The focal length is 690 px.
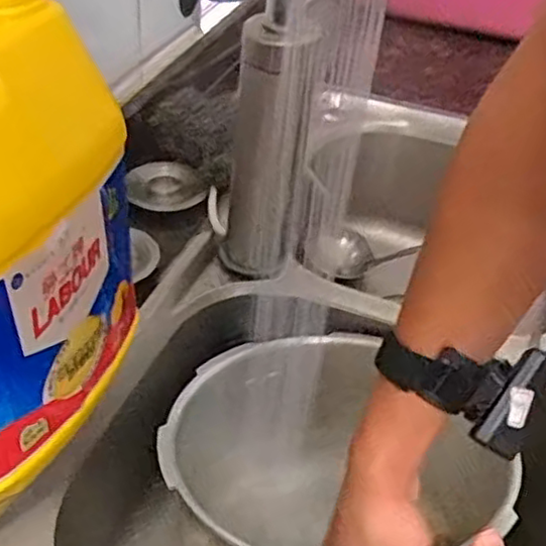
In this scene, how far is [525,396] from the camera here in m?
0.44

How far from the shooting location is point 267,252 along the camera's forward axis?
0.66 m

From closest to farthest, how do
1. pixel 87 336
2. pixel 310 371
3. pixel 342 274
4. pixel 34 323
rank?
pixel 34 323 → pixel 87 336 → pixel 310 371 → pixel 342 274

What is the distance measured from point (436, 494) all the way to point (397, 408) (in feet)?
0.46

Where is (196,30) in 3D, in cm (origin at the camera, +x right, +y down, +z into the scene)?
(-9.6, -29.0, 86.4)

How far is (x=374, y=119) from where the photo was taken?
875 mm

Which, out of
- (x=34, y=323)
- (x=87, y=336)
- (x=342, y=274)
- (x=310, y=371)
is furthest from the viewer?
(x=342, y=274)

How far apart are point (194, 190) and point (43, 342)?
365 millimetres

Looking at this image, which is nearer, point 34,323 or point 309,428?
point 34,323

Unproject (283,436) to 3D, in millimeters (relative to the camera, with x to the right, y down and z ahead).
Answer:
(9, 157, 645)

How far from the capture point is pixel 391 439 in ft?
1.43

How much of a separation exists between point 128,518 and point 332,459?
20.2 centimetres

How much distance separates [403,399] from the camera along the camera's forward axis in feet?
1.40

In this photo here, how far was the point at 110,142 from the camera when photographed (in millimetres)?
385

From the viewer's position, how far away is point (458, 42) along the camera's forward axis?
3.558ft

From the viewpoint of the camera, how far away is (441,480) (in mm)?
530

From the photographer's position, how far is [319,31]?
0.51m

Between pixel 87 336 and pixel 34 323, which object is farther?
pixel 87 336

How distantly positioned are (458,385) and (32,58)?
30.1cm

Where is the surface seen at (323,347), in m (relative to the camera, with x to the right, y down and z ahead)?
(0.045, 0.070, 0.633)

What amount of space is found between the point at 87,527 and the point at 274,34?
43.2 cm

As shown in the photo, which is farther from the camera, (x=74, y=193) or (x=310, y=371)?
(x=310, y=371)

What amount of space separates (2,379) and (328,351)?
0.35 meters
